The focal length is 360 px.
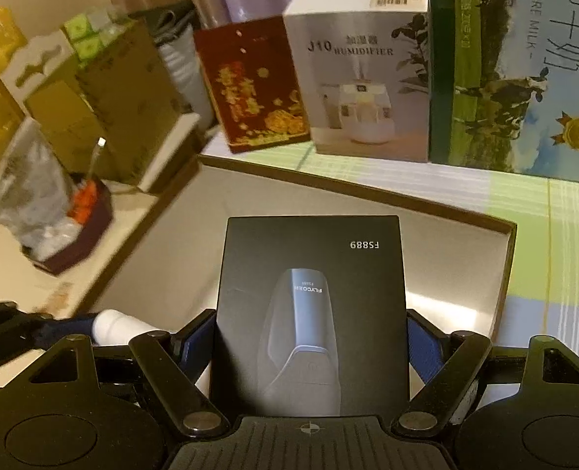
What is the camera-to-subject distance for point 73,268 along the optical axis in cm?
81.8

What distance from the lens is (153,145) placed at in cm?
110.0

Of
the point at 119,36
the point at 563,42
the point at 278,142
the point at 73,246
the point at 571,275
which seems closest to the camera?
the point at 563,42

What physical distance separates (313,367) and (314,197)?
0.522 ft

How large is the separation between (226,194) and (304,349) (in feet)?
0.71

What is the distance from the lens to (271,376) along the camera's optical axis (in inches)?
4.67

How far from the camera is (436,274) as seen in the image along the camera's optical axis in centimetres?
25.7

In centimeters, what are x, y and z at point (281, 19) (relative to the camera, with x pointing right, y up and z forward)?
(-1.0, 21.1, 31.7)

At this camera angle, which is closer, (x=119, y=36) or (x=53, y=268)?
(x=53, y=268)

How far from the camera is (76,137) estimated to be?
889mm

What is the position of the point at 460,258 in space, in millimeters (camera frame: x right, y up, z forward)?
(114, -16, 228)

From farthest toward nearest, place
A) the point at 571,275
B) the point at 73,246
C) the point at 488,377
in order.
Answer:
the point at 73,246
the point at 571,275
the point at 488,377

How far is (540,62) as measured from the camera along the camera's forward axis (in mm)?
235

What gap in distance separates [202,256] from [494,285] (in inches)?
9.60

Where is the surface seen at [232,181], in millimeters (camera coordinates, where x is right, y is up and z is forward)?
(-46, 43, 295)

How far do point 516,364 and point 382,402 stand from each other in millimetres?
49

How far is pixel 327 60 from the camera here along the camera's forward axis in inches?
12.66

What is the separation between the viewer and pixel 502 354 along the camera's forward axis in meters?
0.08

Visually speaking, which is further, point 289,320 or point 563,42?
point 563,42

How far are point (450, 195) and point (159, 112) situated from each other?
1043mm

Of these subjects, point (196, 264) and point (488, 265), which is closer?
point (488, 265)

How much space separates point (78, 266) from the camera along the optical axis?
2.685ft

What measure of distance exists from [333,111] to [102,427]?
36.6 cm
